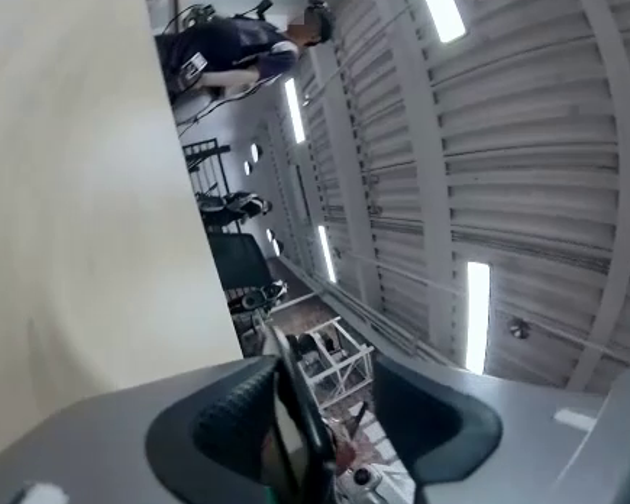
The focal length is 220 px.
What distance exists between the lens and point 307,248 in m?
5.190

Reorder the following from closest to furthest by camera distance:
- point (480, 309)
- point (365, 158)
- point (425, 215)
point (480, 309), point (425, 215), point (365, 158)

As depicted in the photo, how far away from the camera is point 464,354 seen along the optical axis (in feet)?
8.432

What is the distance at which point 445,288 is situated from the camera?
7.760 feet

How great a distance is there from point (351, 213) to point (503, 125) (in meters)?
2.571

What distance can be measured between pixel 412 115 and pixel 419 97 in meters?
0.216

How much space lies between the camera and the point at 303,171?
479.7 centimetres

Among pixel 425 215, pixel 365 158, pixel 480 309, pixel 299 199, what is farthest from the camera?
pixel 299 199

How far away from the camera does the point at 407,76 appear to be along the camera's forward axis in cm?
182.7

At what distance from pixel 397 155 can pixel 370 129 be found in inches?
26.73

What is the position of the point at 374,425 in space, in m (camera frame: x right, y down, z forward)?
(0.750, 2.236, 2.313)

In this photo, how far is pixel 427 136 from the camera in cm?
201.7

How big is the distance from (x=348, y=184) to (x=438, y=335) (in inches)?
108.05

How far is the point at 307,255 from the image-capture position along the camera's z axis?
203.56 inches

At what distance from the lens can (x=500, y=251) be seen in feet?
5.896

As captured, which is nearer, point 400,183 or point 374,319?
point 400,183

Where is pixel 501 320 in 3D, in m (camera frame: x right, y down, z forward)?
(2.086, 0.774, 1.921)

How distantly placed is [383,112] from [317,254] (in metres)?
3.311

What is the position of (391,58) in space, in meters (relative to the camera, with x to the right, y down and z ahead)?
(0.944, -2.436, 2.113)

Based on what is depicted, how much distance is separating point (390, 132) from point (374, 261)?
6.718 feet

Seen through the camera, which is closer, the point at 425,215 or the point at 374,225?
the point at 425,215

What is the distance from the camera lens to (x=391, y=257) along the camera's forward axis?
358.0cm

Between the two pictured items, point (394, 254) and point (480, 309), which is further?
point (394, 254)
